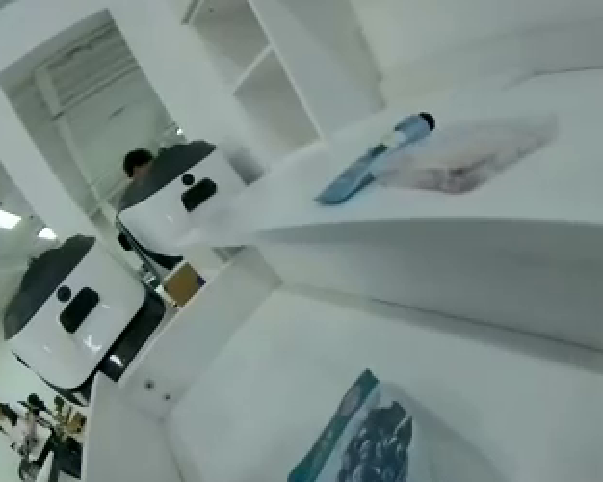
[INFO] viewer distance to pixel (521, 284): 0.140 meters
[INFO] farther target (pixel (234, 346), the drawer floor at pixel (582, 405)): pixel (234, 346)
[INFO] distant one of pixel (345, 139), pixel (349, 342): pixel (345, 139)
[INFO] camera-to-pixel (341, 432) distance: 0.183 meters
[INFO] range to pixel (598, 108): 0.143 meters
